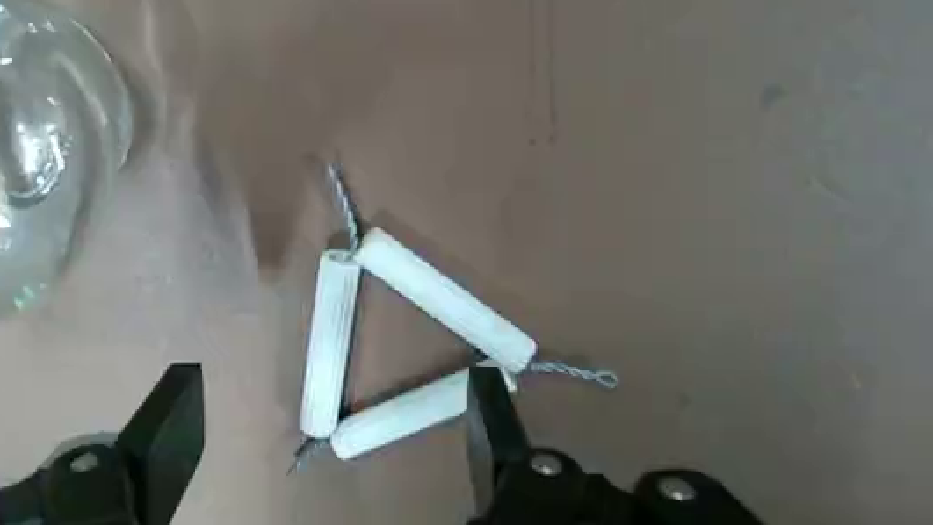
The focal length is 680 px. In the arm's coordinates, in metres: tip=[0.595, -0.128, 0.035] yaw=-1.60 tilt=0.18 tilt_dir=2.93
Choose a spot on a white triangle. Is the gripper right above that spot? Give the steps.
White triangle: pixel (443, 301)
Going straight down, the gripper lands at: (349, 320)
Offset right in the picture ≈ 0.026 m
Offset up in the picture ≈ 0.006 m
Picture right, in the arm's axes = (cos(yaw), sin(yaw)) = (cos(-1.60), sin(-1.60)) = (-0.029, -1.000)
Picture up, in the arm's axes = (-sin(yaw), cos(yaw)) = (1.000, -0.029)
Move = offset right × picture right + offset up × picture up = 0.026 × (-0.029, -1.000) + 0.006 × (1.000, -0.029) = (0.005, -0.026) m
Goal = tip + move = (0.595, -0.128) + (0.005, -0.026) = (0.600, -0.154) m
Distance to move = √(0.005² + (-0.026)²) = 0.026 m
Lined up (within 0.02 m)? 0.026 ≥ 0.02, so no
